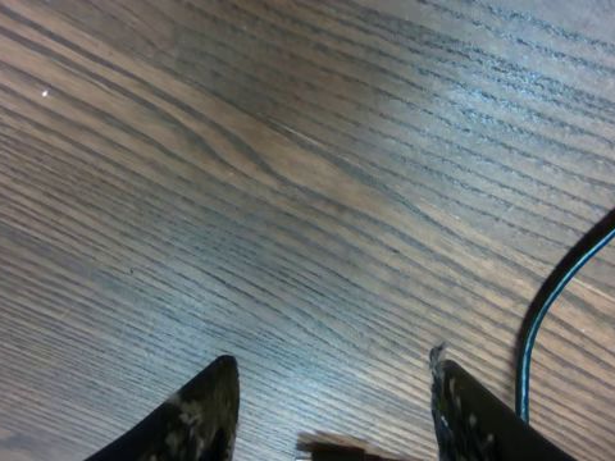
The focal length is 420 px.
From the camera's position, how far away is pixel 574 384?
0.151m

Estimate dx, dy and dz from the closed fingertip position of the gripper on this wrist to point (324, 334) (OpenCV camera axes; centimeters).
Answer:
(0.0, 0.4, 5.8)

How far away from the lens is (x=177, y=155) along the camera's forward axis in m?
0.135

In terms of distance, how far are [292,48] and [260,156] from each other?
3.4cm

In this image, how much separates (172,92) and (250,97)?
24 mm

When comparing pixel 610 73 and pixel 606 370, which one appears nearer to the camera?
pixel 610 73

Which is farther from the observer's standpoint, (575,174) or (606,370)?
(606,370)

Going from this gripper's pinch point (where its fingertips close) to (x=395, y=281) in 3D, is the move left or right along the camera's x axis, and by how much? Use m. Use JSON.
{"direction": "right", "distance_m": 0.024}

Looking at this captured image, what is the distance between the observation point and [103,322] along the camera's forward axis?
0.521ft

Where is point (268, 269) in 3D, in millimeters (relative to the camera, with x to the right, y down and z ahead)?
(-13, 14, 146)

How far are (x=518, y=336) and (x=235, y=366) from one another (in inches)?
4.17

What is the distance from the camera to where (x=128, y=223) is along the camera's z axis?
14.5cm

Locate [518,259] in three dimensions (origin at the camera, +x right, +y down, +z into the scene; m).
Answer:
(0.072, 0.010, 0.136)

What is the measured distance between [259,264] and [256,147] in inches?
1.57

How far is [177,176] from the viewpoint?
13.8 cm

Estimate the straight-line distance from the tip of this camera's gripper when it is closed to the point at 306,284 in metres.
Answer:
0.054

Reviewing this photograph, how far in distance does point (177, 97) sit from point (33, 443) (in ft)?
0.521

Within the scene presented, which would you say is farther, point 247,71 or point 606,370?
point 606,370

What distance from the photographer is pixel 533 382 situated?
0.498 feet

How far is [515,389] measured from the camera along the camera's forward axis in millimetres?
152

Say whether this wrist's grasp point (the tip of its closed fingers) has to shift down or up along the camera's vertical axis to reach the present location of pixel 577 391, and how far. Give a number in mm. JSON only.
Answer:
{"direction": "down", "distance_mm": 28}

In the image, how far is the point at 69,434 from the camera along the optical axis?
179 mm

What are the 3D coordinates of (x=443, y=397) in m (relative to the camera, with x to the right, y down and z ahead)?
(0.028, 0.034, 0.082)

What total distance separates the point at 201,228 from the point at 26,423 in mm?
118

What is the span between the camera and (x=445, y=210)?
0.133 m
